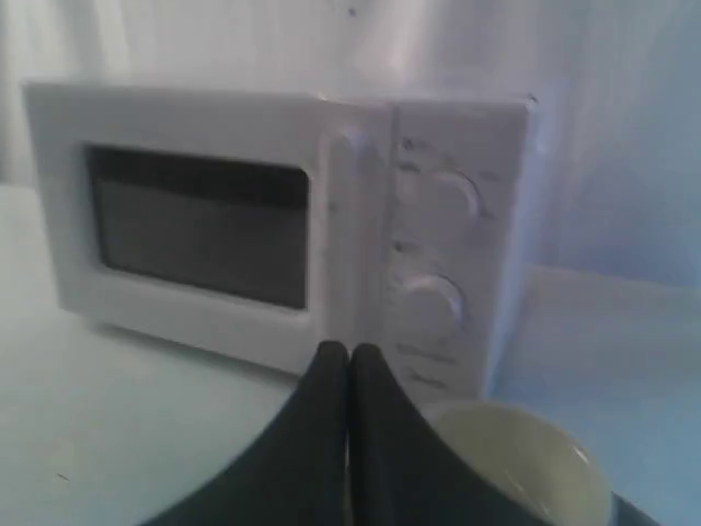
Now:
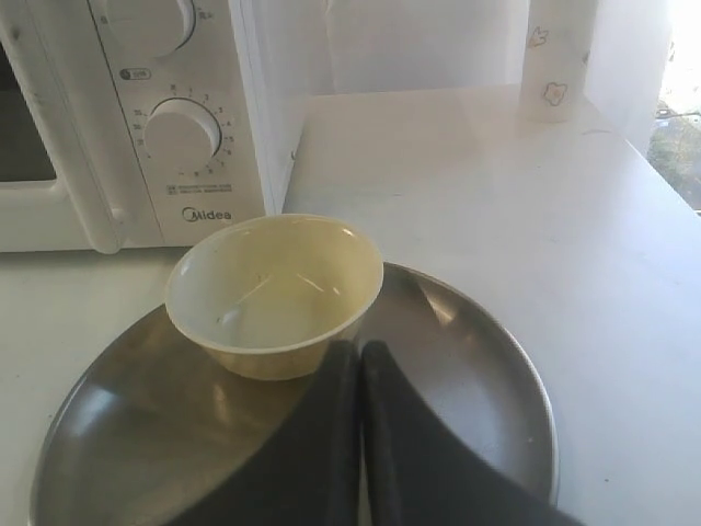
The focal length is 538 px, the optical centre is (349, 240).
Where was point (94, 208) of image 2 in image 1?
hidden
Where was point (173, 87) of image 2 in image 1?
[436, 265]
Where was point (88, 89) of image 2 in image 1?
[363, 252]
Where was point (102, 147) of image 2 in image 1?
[357, 299]
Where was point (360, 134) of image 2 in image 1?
[582, 317]
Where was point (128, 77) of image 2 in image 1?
[399, 249]
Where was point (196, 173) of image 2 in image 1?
[427, 341]
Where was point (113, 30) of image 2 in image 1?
[402, 212]
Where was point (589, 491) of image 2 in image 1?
out of view
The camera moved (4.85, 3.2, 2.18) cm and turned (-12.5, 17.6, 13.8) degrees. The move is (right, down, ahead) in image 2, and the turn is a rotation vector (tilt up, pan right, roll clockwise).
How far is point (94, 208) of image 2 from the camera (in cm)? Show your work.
In image 1: hidden, so can't triangulate
Depth by eye: about 37.8 cm
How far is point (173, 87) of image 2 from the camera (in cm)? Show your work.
In image 1: (436, 265)
Lens distortion: small
Corrected for the turn = (436, 265) rotated by (12.5, -17.6, -13.8) degrees = (259, 145)
Shift in x = 259 - 173 = 86 px
Pixels from centre = 259 - 349 = -90 px
Depth = (focal length * move right - pixels from centre * move ahead) / shift = (538 * 4.85 - (-90) * 2.18) / 86 = (2609.3 - (-196.2)) / 86 = 2805.5 / 86 = 32.6 cm
